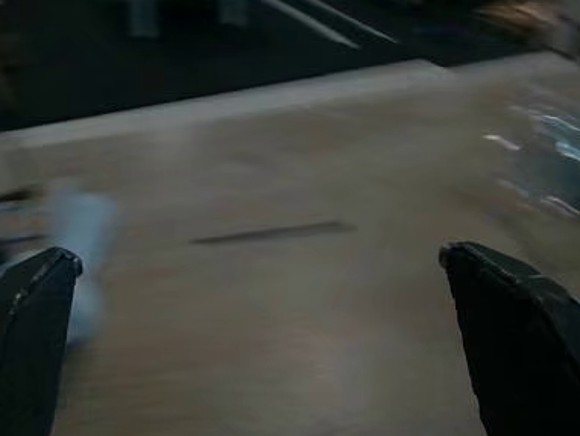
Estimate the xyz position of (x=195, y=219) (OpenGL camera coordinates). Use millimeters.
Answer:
(-60, -1, -391)

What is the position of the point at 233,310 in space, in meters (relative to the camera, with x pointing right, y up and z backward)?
(-0.030, -0.048, -0.325)

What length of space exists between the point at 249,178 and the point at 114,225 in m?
0.101

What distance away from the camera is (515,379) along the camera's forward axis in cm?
9.1

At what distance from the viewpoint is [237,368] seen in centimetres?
29.4

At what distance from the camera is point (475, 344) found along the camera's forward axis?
10.5 centimetres

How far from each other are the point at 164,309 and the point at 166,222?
8.0 centimetres

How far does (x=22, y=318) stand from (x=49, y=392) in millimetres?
15

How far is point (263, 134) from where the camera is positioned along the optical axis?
1.629ft

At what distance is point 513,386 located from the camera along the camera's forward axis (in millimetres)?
91

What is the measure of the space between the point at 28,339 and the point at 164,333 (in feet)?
0.770

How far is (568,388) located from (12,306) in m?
0.070

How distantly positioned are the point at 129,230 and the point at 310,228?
0.366 feet

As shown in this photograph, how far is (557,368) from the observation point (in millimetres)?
82

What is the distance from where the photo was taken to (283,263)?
0.360m

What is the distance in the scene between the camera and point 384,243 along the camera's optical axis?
38.0cm

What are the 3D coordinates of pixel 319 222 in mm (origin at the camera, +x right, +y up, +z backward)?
(18, -2, -396)

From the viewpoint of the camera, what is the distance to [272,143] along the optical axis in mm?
483
